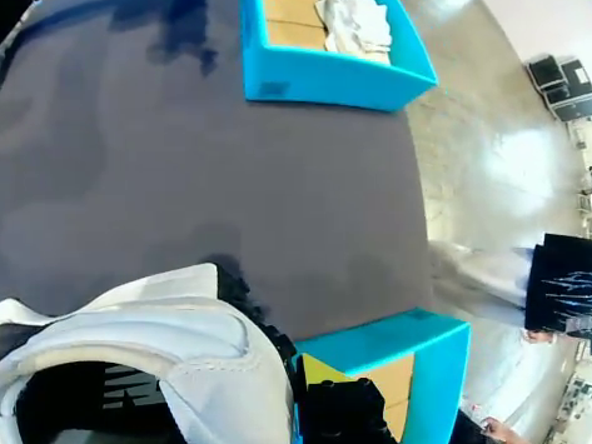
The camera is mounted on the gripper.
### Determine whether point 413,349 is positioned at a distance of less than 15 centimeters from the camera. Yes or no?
No.

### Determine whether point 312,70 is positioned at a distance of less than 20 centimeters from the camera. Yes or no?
No.

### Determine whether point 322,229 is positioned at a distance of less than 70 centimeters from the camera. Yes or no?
Yes.

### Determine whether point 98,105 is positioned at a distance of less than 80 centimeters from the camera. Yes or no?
Yes.

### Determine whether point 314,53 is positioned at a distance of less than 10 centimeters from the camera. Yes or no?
No.

